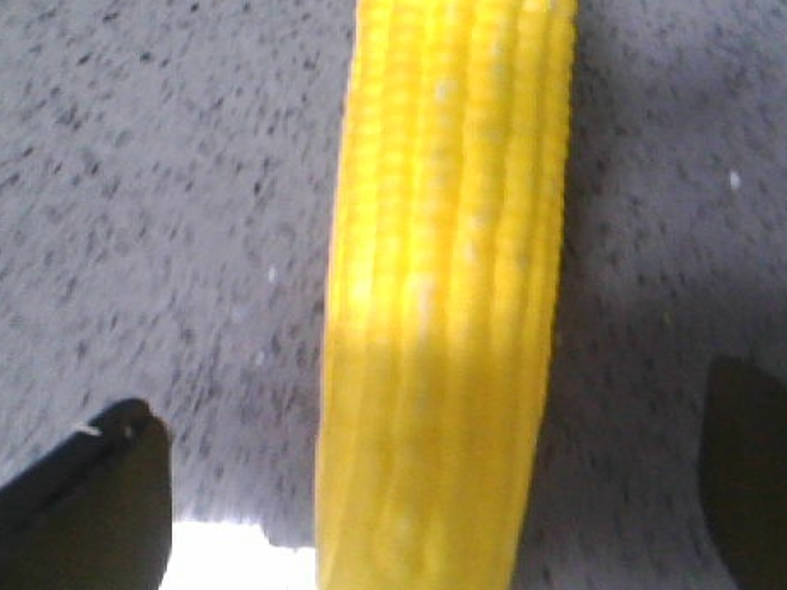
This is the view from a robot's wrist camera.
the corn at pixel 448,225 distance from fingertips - 0.054 m.
